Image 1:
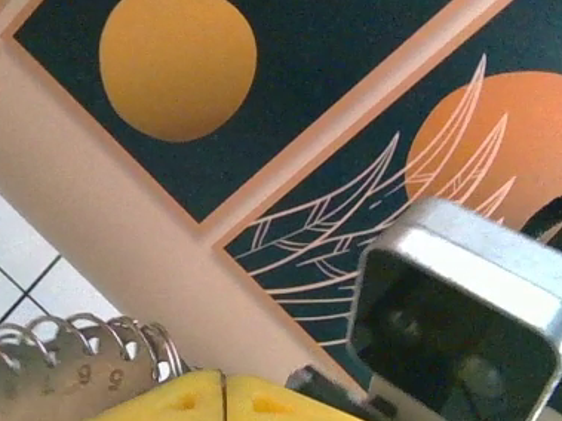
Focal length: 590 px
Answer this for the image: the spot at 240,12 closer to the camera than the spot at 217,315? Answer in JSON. {"result": true}
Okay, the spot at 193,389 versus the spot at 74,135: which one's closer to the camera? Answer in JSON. {"result": "spot at 193,389"}
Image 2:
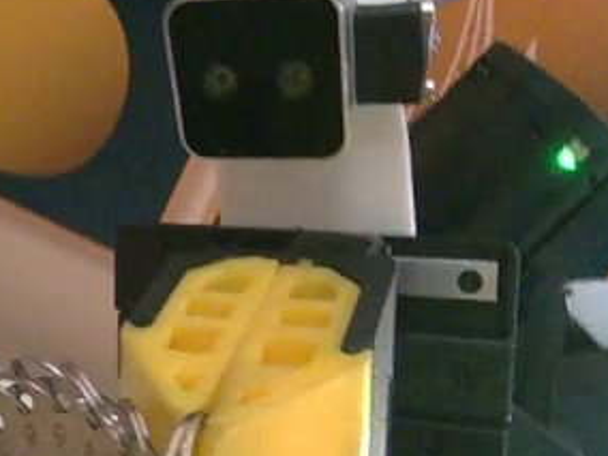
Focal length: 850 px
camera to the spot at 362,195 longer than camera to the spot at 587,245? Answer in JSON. {"result": false}
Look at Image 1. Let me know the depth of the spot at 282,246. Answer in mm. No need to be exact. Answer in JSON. {"result_mm": 719}
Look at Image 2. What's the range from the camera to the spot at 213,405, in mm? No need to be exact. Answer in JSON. {"result_mm": 146}
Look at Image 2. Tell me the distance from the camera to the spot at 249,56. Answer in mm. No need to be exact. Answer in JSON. {"result_mm": 199}
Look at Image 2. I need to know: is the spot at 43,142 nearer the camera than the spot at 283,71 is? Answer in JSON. {"result": false}
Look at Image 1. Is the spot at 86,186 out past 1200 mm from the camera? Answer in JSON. {"result": false}
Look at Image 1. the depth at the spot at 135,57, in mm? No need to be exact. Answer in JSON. {"result_mm": 642}
